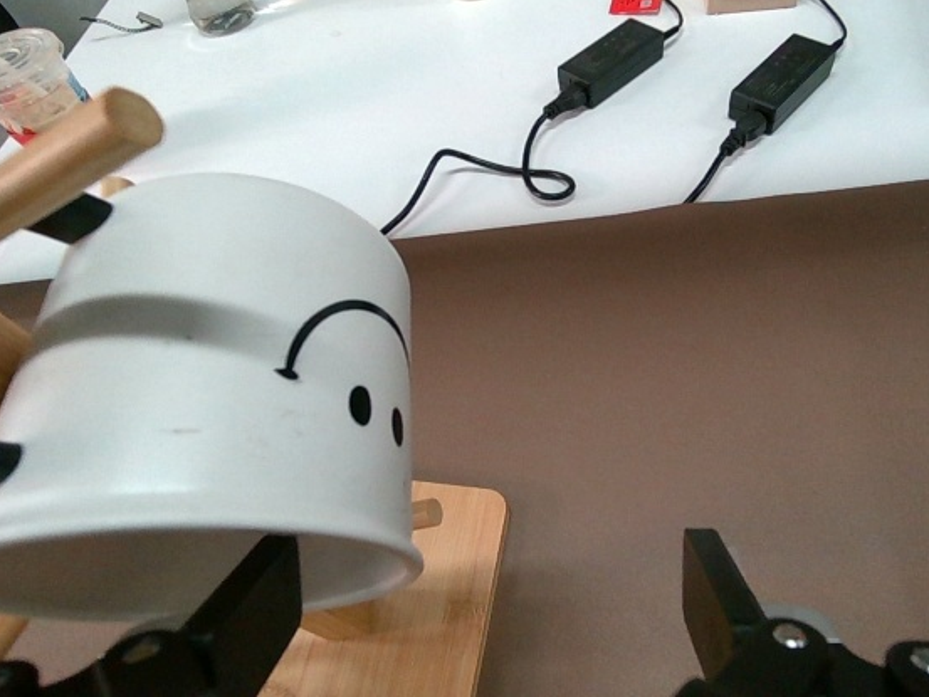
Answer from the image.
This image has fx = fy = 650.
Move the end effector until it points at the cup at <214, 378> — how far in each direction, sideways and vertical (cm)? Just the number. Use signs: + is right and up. -5.2, 5.1
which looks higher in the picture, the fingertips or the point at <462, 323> the point at <462, 323>
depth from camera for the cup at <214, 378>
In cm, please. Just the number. 12.5
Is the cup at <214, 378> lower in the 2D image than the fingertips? no
